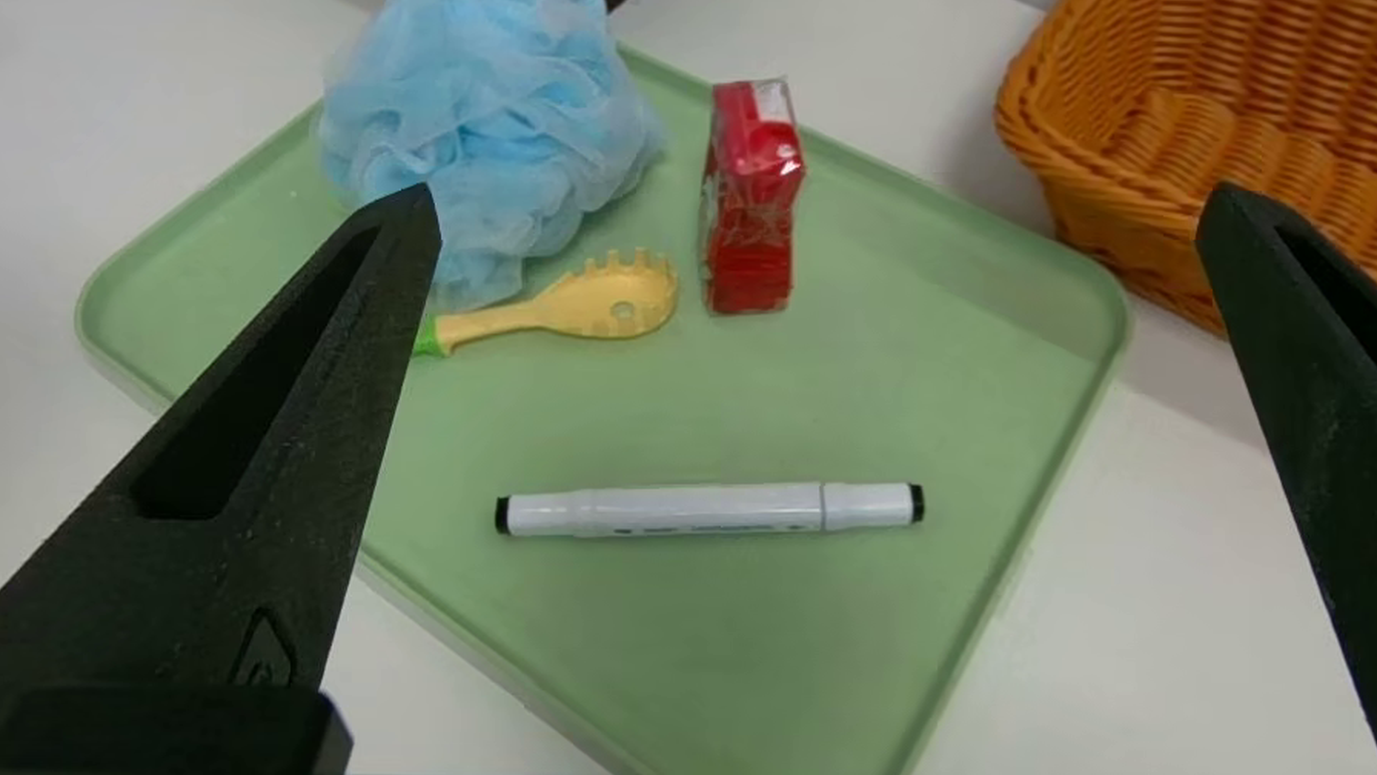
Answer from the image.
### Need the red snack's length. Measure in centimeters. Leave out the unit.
9.7

